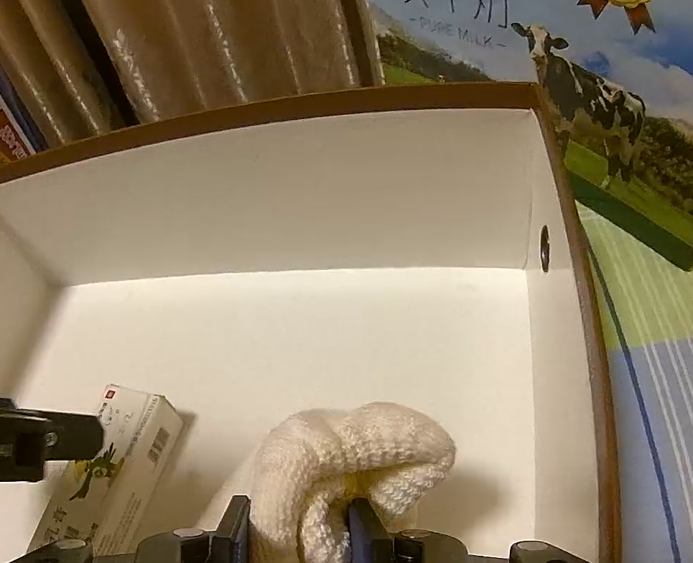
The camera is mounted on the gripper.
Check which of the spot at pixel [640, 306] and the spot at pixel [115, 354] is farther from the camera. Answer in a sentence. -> It would be the spot at pixel [115, 354].
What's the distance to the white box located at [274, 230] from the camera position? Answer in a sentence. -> Its depth is about 30.0 cm.
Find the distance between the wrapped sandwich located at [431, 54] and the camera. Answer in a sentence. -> I don't see a wrapped sandwich.
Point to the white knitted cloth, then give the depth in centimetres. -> [360, 453], 12.2 cm
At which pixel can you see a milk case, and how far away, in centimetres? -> [554, 8], 25.2 cm
